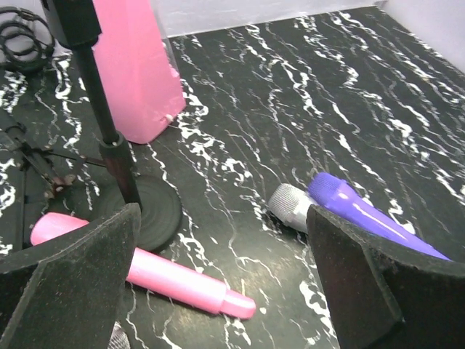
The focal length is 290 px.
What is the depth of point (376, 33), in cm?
65.2
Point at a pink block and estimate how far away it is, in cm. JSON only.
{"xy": [141, 81], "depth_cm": 34.6}
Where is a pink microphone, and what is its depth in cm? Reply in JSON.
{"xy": [154, 273], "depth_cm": 28.1}
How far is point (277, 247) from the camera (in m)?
0.35
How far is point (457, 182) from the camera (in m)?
0.44
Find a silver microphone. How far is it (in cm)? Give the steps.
Position in the image: (289, 203)
Edges: (284, 223), (301, 190)
Span in the image = sqrt((301 - 284)**2 + (223 - 190)**2) = 37 px
Real span ~ 4.3 cm
Distance from the camera = focal length * real span / span in the image = 290 * 4.3 / 37 = 33.7 cm
